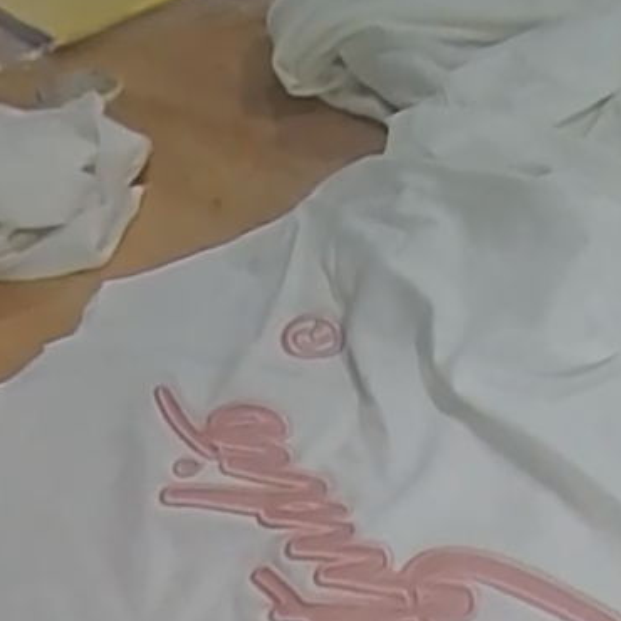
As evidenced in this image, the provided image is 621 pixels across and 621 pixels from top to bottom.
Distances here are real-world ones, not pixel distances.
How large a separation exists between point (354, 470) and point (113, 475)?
123 millimetres

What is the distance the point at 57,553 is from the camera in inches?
18.42

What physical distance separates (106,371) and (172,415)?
2.07 inches

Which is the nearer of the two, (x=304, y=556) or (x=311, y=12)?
(x=304, y=556)

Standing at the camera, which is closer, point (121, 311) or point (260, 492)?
point (260, 492)

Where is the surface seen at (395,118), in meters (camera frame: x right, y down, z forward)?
(0.055, -0.124, 0.616)

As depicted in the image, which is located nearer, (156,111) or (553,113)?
(553,113)

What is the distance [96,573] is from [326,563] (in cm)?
10.8

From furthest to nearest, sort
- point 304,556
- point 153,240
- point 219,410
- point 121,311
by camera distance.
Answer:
point 153,240 > point 121,311 > point 219,410 > point 304,556

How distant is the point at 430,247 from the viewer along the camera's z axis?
53.2cm

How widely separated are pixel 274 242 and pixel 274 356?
9.1cm

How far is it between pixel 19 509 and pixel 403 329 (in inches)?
8.36

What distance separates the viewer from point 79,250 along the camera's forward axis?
0.63m

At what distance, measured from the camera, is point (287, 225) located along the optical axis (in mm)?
604

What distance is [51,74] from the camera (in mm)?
858

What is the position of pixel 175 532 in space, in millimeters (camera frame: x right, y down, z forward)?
(-63, 105, 463)

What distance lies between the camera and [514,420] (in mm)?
480

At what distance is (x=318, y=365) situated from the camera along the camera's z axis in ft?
1.76

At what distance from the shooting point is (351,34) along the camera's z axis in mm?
678

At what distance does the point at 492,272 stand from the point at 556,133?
5.40 inches

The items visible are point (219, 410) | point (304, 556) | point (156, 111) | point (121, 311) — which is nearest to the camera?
point (304, 556)

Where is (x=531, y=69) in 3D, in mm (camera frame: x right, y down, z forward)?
(141, -154, 603)

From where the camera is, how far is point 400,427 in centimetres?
48.8
